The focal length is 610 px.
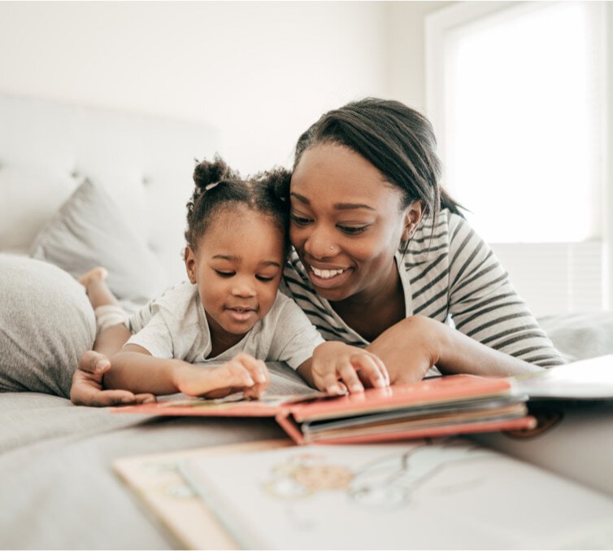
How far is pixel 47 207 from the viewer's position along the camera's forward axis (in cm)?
192

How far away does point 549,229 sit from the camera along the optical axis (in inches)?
105

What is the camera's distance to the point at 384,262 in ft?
3.59

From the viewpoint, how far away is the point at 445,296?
3.98 ft

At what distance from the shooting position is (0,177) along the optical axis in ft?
6.12

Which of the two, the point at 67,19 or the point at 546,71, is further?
the point at 546,71

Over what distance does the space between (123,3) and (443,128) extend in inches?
63.0

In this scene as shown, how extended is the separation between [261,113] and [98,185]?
1055 millimetres

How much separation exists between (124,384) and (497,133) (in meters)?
2.41

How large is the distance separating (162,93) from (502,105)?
1533 mm

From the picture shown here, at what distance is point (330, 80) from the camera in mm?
3012

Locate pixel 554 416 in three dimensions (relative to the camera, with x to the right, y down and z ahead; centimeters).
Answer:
(22, 13, 55)

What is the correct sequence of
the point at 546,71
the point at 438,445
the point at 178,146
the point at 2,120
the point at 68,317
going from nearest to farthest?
the point at 438,445, the point at 68,317, the point at 2,120, the point at 178,146, the point at 546,71

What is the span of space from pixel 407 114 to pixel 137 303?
3.18 feet

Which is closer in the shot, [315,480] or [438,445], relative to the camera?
[315,480]

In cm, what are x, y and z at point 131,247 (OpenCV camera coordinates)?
(-53, -9, 187)

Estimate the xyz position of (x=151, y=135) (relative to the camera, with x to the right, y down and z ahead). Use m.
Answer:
(-0.55, -0.50, 2.18)

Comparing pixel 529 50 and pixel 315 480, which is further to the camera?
pixel 529 50

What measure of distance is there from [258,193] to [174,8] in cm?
167

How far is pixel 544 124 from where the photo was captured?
266 centimetres

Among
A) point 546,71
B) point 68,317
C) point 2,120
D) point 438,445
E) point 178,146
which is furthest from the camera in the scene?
point 546,71

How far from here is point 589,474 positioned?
0.50m

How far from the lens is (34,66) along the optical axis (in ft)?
7.02
